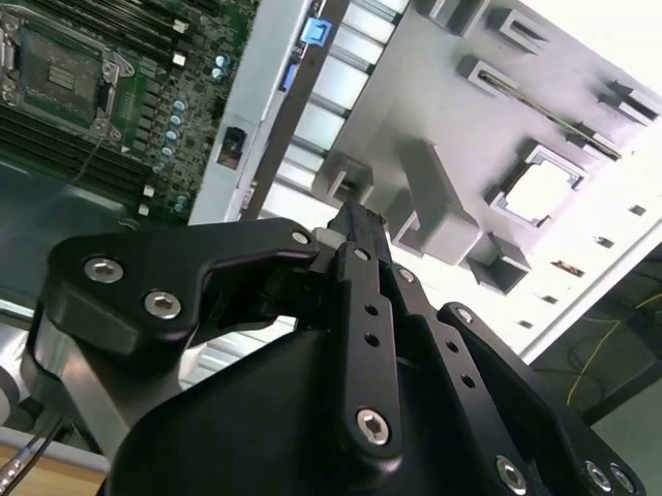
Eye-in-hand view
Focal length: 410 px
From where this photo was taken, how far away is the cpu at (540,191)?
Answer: 348 millimeters.
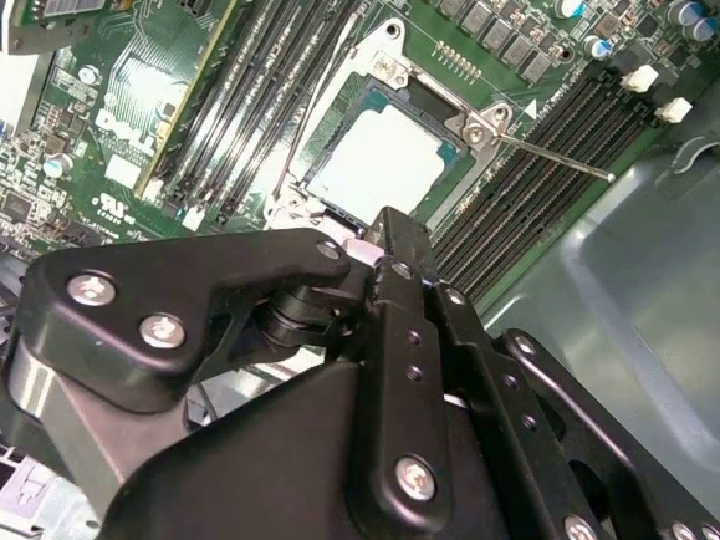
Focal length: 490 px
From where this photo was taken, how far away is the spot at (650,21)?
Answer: 188 millimeters.
